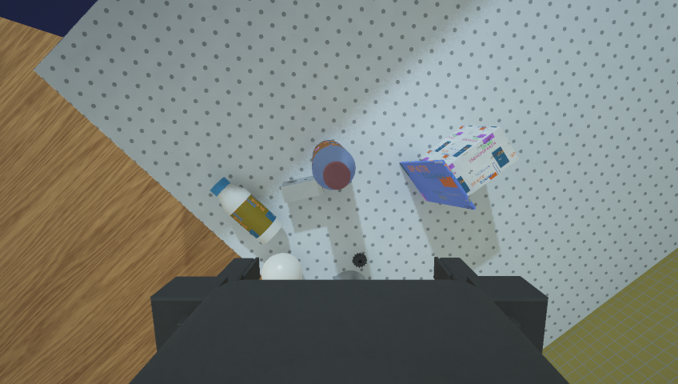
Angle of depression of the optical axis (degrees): 76 deg
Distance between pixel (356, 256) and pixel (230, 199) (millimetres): 233mm
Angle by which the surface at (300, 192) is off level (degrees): 0 deg
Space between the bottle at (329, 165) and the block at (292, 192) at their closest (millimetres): 5mm
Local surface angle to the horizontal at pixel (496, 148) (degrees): 0 deg
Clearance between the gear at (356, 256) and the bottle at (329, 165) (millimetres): 151mm
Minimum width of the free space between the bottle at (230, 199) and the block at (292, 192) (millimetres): 31mm
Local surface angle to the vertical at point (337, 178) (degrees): 90 deg
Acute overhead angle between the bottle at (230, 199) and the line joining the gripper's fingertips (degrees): 47 deg
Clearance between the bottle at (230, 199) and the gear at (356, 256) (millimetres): 140mm
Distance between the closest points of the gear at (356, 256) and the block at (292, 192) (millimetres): 132mm
